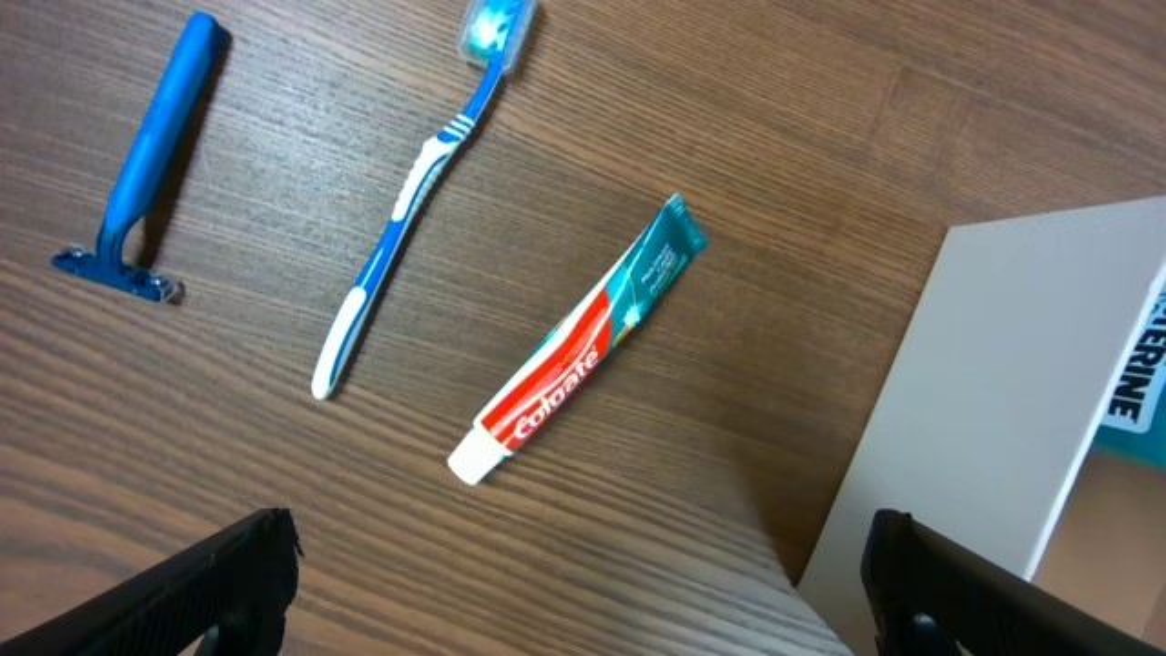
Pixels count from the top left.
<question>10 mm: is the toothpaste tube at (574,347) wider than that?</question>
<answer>yes</answer>
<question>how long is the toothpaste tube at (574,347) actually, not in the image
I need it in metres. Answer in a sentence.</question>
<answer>Judging from the image, the toothpaste tube at (574,347) is about 0.143 m long.</answer>
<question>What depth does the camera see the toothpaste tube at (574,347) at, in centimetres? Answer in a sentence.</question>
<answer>The estimated depth of the toothpaste tube at (574,347) from the camera is 23.7 cm.</answer>
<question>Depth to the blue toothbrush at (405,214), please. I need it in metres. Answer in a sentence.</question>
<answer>In camera coordinates, the blue toothbrush at (405,214) has a depth of 0.237 m.</answer>
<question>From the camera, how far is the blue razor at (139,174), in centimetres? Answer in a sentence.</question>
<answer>The estimated depth of the blue razor at (139,174) from the camera is 21.9 cm.</answer>
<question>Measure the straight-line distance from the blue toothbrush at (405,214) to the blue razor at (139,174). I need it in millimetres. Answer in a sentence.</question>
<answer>The vector from the blue toothbrush at (405,214) to the blue razor at (139,174) has a length of 97 mm.</answer>
